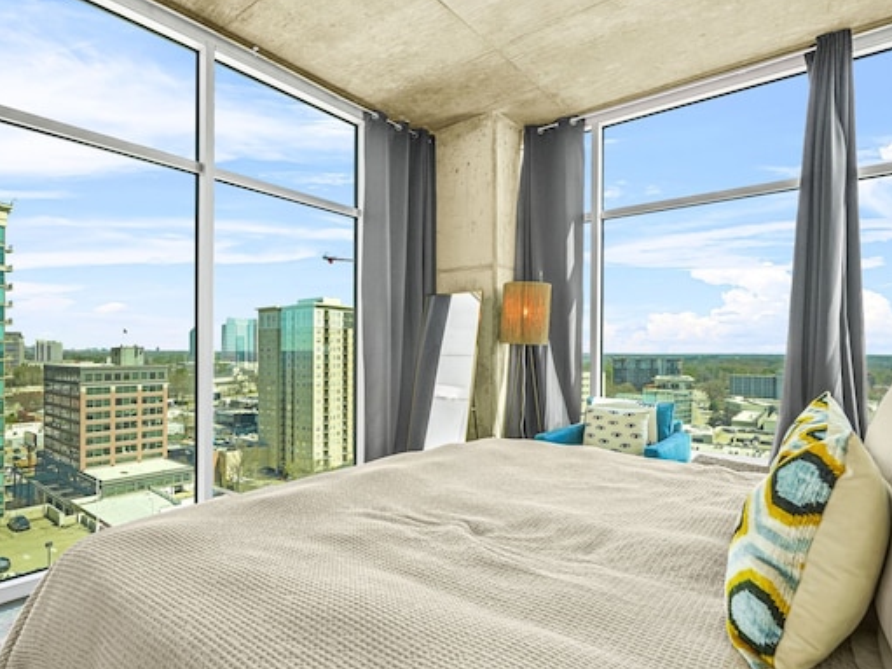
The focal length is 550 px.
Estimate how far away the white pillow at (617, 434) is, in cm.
309.0
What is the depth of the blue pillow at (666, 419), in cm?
320.9
